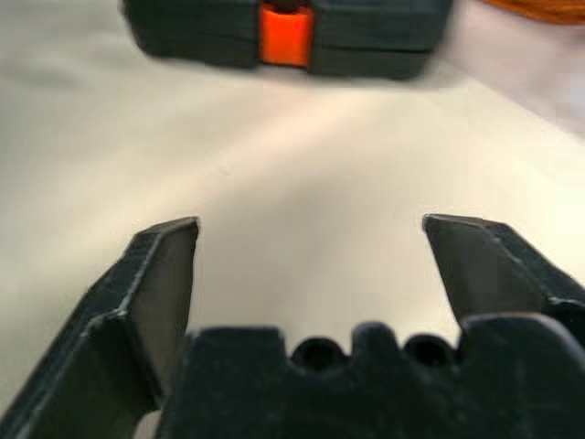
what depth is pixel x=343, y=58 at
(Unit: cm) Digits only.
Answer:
23.6
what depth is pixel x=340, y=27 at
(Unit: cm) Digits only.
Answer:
22.0
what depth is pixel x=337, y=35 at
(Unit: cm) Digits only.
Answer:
22.3
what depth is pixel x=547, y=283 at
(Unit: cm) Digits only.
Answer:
6.1
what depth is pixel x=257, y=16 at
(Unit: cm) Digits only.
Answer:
22.3
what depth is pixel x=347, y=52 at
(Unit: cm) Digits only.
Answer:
23.2
